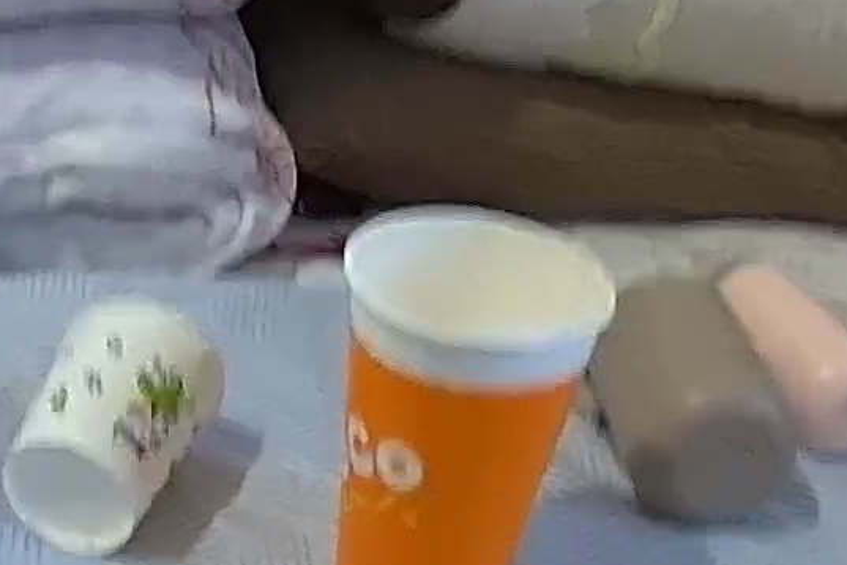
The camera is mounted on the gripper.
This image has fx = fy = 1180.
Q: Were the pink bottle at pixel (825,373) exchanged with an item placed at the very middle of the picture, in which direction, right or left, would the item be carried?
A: Right
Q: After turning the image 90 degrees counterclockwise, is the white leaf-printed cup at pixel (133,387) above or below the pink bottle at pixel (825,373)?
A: Below
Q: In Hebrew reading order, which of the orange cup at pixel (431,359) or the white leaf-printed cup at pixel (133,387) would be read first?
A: The orange cup
